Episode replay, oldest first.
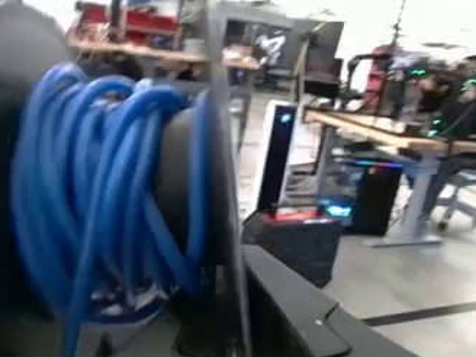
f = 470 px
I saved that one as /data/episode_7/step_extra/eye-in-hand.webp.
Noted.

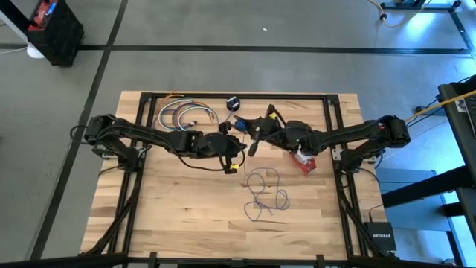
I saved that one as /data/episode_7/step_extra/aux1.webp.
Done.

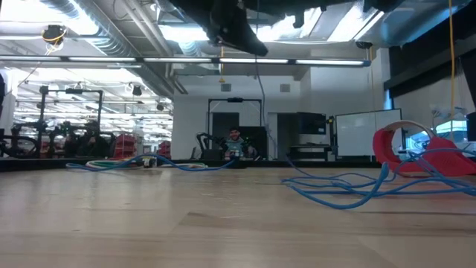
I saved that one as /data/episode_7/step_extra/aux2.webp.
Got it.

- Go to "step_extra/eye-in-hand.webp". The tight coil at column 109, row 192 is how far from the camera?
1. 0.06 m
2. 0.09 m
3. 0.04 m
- 2
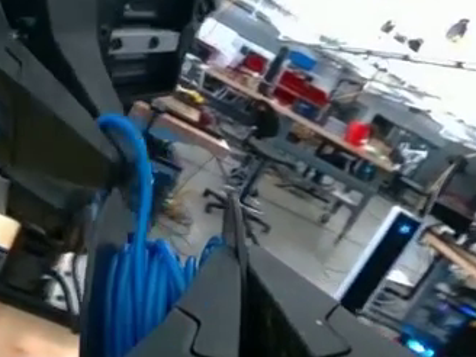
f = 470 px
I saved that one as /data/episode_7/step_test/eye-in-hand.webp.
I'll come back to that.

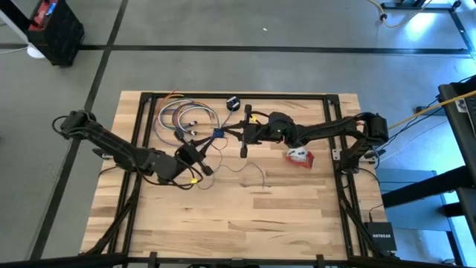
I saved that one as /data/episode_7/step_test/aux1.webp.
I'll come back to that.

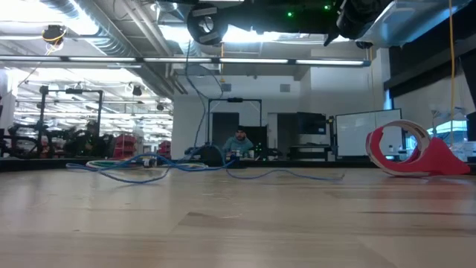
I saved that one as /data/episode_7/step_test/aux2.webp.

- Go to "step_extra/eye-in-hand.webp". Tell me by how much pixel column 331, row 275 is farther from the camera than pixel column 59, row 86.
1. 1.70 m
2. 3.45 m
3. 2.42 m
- 3
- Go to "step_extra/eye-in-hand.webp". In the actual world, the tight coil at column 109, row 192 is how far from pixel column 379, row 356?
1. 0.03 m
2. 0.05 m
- 2
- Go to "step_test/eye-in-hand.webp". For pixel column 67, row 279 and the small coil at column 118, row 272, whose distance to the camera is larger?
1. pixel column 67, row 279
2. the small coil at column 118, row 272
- 1
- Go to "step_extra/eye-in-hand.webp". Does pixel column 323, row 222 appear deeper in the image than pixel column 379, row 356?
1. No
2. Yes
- 2
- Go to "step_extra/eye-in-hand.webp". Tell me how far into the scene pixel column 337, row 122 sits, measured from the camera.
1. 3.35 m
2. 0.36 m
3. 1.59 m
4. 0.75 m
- 1
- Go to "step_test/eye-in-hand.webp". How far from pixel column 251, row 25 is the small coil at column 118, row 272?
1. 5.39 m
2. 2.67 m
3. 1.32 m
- 1
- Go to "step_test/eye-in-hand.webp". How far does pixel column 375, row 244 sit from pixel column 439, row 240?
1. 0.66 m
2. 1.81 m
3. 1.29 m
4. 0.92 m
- 3
